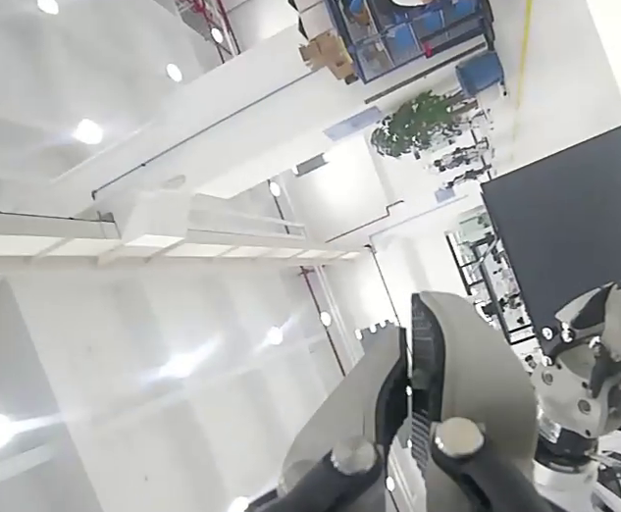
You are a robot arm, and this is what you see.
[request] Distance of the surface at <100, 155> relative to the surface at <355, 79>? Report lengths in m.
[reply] 2.83 m
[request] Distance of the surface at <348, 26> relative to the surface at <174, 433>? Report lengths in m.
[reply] 4.32 m
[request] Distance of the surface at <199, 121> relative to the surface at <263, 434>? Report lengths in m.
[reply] 3.69 m
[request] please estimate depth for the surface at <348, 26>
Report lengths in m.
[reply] 4.80 m
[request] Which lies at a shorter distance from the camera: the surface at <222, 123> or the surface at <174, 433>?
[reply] the surface at <174, 433>
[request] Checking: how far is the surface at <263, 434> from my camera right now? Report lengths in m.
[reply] 5.59 m
